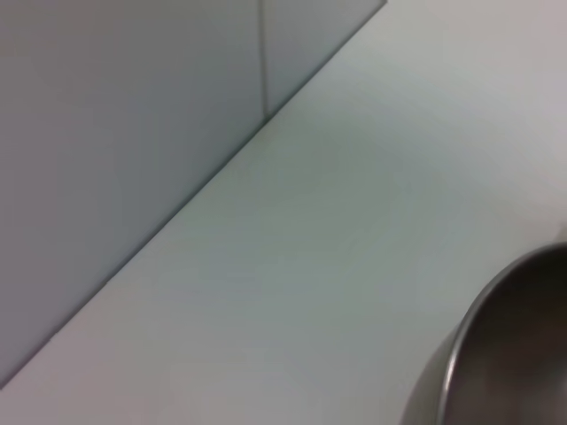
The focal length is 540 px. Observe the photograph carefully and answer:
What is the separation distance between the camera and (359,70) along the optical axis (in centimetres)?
49.6

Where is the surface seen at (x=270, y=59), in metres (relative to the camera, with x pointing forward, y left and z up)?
(0.427, 0.005, 0.122)

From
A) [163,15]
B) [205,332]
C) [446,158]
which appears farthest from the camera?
[446,158]

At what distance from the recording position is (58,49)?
10.15 inches

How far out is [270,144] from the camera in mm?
449

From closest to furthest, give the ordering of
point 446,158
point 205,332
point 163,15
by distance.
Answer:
1. point 163,15
2. point 205,332
3. point 446,158

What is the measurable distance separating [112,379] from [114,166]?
0.441ft

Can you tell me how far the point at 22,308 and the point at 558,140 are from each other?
16.25 inches

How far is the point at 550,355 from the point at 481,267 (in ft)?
0.26

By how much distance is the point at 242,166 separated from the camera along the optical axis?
0.44 m

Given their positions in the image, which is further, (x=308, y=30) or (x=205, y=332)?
(x=308, y=30)

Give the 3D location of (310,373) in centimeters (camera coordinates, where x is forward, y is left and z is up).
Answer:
(34.0, -2.1, -10.0)

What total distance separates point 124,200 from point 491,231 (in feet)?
0.85

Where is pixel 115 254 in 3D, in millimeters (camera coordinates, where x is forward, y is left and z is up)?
(380, 114, -28)

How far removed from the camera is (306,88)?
485 mm

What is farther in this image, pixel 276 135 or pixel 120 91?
pixel 276 135

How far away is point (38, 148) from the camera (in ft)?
0.91

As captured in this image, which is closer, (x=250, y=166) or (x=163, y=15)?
(x=163, y=15)

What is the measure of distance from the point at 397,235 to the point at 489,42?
23.9 cm

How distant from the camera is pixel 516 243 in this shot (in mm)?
388

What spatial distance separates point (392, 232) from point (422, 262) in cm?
3.1

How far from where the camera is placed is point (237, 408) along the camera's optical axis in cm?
33.0

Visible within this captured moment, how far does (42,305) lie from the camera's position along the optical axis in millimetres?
341
